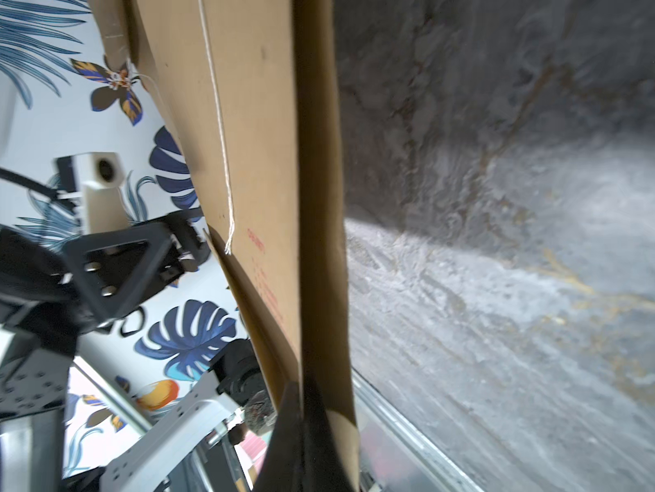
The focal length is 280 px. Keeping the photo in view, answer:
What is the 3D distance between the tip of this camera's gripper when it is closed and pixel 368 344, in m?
0.19

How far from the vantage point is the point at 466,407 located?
193mm

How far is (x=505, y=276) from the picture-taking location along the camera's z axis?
117 mm

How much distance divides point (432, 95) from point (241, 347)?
45.4 centimetres

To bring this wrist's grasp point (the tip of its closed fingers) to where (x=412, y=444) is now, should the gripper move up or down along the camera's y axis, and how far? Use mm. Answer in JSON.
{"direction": "down", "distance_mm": 159}

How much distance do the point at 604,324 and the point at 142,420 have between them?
83.8 centimetres

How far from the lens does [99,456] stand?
0.61 meters

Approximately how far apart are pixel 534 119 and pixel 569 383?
0.333 feet

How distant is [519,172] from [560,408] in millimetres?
105

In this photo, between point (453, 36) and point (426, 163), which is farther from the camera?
point (426, 163)

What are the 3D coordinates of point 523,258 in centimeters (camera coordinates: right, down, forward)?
(7.1, 0.4, 10.7)

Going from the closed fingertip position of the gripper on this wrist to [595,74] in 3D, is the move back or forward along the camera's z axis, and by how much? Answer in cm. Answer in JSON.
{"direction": "back", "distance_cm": 2.6}

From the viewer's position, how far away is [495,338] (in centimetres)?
13.9

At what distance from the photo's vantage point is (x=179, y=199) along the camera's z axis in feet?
1.99

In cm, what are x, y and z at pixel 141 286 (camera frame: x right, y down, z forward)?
(-15.8, 3.2, 22.0)

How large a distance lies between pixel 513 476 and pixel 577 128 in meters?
0.21

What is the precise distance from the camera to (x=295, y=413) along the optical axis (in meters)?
0.08

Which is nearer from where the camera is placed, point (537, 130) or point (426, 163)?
point (537, 130)

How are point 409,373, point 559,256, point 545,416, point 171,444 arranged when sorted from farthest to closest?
point 171,444
point 409,373
point 545,416
point 559,256

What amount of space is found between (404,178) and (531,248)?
0.177 feet

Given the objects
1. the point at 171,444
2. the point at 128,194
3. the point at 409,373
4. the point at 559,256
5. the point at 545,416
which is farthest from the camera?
the point at 128,194

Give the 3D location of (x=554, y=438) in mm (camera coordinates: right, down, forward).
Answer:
(109, 87, 145)

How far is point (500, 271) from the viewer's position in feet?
0.39

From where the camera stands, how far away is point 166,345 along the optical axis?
0.65 metres

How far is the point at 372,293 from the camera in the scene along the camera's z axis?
21.1 centimetres

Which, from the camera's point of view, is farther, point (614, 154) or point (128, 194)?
point (128, 194)

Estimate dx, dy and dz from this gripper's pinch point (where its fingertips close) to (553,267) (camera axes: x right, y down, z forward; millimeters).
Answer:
(85, -42, 6)
